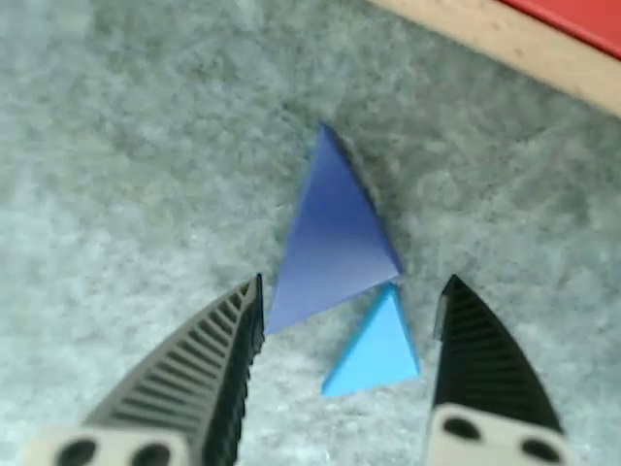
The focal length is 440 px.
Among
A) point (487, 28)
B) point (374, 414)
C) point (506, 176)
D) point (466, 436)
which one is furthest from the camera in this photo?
point (374, 414)

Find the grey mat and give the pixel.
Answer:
(147, 146)

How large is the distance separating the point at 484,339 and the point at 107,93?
0.371ft

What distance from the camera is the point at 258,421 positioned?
159 millimetres

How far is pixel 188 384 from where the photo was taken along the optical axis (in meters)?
0.085

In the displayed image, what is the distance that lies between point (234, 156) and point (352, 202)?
0.036m

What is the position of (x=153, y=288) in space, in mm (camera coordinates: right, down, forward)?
(-47, 20, 143)

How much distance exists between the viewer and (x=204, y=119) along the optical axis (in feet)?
0.400

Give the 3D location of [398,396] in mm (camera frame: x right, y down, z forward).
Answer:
(34, 59, 154)

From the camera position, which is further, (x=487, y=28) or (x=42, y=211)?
(x=42, y=211)

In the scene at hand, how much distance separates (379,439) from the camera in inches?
6.42

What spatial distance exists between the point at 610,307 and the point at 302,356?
10.0 centimetres

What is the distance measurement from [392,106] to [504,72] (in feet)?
0.096

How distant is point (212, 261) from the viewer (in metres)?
0.138

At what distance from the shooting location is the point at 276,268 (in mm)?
138

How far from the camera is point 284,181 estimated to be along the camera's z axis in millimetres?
127

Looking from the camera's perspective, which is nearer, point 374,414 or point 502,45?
point 502,45

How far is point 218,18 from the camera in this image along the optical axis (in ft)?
0.370
